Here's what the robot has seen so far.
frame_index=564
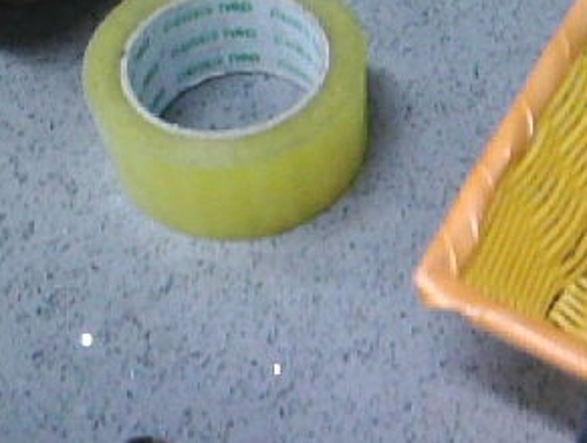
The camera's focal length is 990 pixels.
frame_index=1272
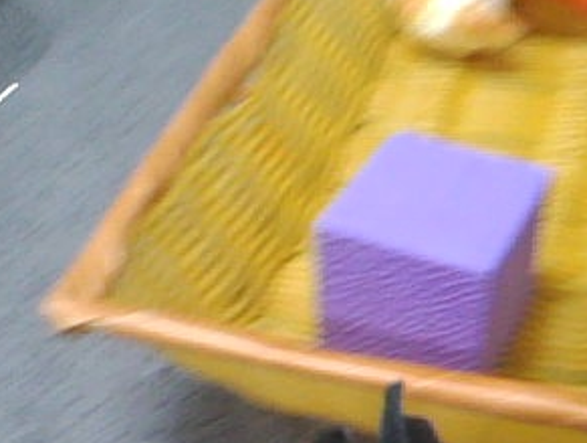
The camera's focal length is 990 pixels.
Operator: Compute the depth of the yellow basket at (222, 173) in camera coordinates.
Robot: 377 millimeters.
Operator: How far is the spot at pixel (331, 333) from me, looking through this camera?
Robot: 335 millimeters.
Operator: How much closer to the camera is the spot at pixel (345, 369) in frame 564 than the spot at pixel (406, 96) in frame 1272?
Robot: 117 millimeters.
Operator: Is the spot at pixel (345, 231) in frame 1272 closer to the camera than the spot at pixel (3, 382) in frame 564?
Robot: Yes.
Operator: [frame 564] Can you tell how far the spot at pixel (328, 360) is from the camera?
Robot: 364 millimeters.
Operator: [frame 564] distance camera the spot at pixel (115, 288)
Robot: 391 millimeters.
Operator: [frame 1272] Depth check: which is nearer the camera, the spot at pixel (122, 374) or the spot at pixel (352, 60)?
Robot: The spot at pixel (122, 374).
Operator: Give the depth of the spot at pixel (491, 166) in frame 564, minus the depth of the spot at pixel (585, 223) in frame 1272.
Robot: -78 millimeters.
